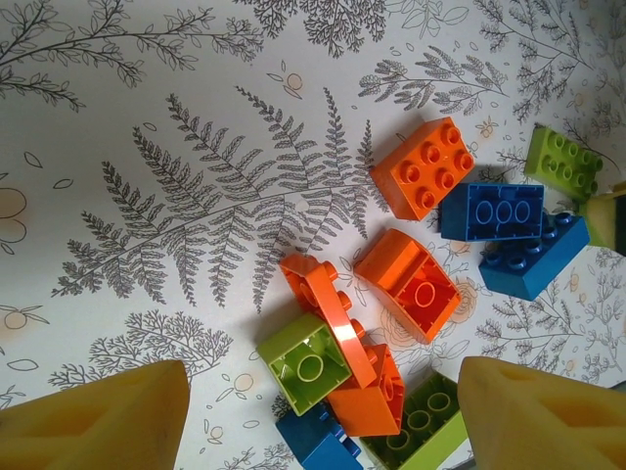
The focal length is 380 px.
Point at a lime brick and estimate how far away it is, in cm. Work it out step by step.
Position in the image: (565, 166)
Opposite edges: (551, 187), (574, 142)
Span in the image = sqrt((574 - 551)**2 + (187 - 142)**2) = 51 px
Physical span ~ 3.4 cm
Depth = focal length * physical span / span in the image = 380 * 3.4 / 51 = 25.3 cm
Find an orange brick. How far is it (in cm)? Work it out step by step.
Position in the image: (431, 162)
Opposite edges: (387, 202), (460, 138)
Span in the image = sqrt((460 - 387)**2 + (202 - 138)**2) = 97 px
Physical span ~ 4.9 cm
Depth = focal length * physical span / span in the image = 380 * 4.9 / 97 = 19.2 cm
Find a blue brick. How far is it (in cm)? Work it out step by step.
Position in the image: (479, 211)
Opposite edges: (492, 183), (492, 240)
Span in the image = 240 - 183 = 57 px
Physical span ~ 3.2 cm
Depth = focal length * physical span / span in the image = 380 * 3.2 / 57 = 21.3 cm
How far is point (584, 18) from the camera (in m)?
0.26
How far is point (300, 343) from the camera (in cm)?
17.8
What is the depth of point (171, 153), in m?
0.16
